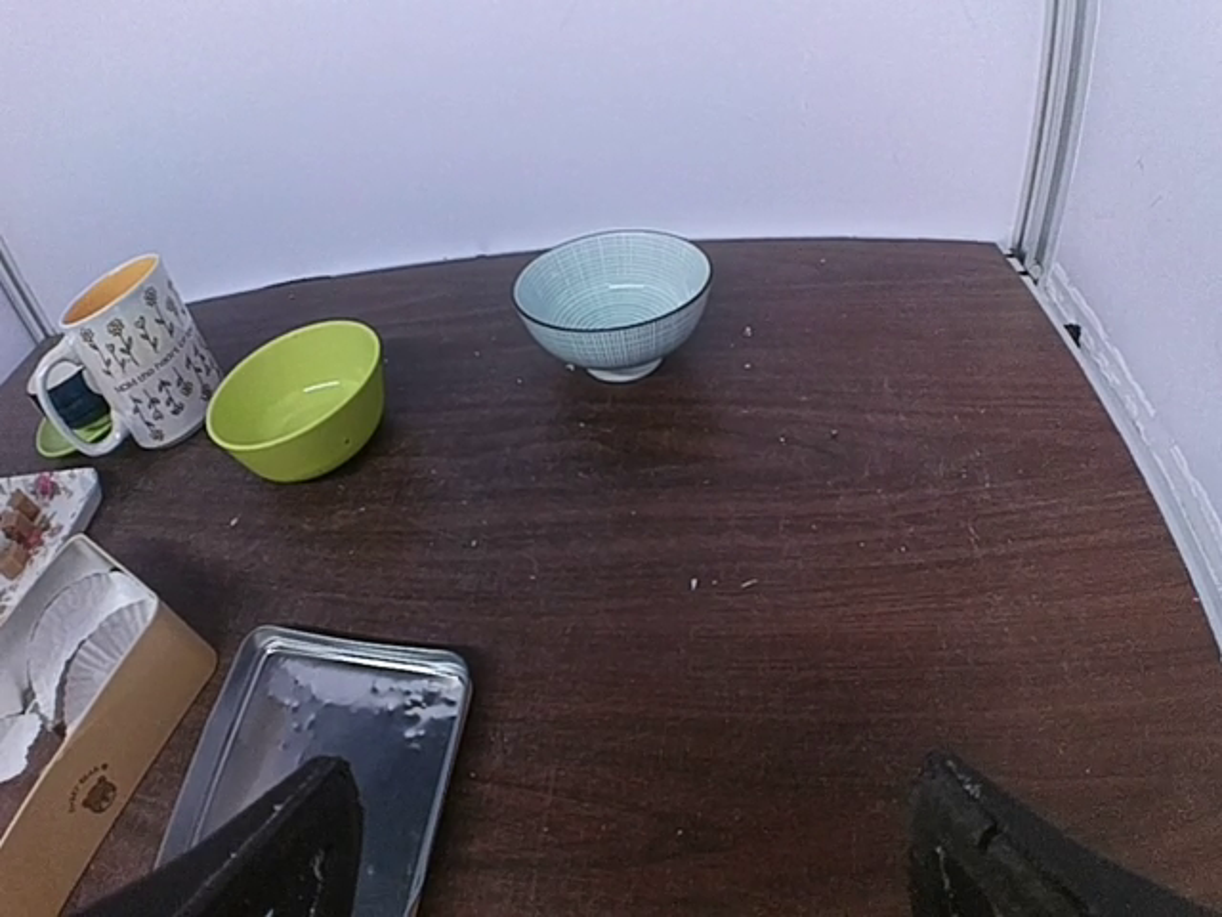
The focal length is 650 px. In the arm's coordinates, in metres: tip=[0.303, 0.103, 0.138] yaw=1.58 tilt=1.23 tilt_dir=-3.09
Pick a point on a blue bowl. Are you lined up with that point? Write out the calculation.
Blue bowl: pixel (608, 300)
Spot straight below the gripper: (680, 900)
Offset right in the image ≈ -0.021 m
Offset up in the image ≈ 0.321 m
Image right, in the arm's axes = (cos(yaw), sin(yaw)) = (cos(1.58), sin(1.58)) = (-0.009, 1.000)
Image up, in the arm's axes = (-sin(yaw), cos(yaw)) = (-1.000, -0.009)
Move = offset right * image right + offset up * image up = -0.021 * (-0.009, 1.000) + 0.321 * (-1.000, -0.009) = (-0.321, -0.024) m
Goal = tip + move = (0.303, 0.103) + (-0.321, -0.024) = (-0.018, 0.079) m
Length of the move = sqrt((-0.321)^2 + (-0.024)^2) = 0.322 m
Lined up (within 0.02 m)? 0.322 >= 0.02, so no
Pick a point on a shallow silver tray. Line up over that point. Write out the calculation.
Shallow silver tray: pixel (302, 696)
Spot straight below the gripper: (680, 900)
Offset right in the image ≈ -0.159 m
Offset up in the image ≈ 0.078 m
Image right, in the arm's axes = (cos(yaw), sin(yaw)) = (cos(1.58), sin(1.58)) = (-0.009, 1.000)
Image up, in the arm's axes = (-sin(yaw), cos(yaw)) = (-1.000, -0.009)
Move = offset right * image right + offset up * image up = -0.159 * (-0.009, 1.000) + 0.078 * (-1.000, -0.009) = (-0.077, -0.160) m
Goal = tip + move = (0.303, 0.103) + (-0.077, -0.160) = (0.226, -0.057) m
Length of the move = sqrt((-0.077)^2 + (-0.160)^2) = 0.178 m
Lined up already (within 0.02 m)? 0.178 >= 0.02, so no
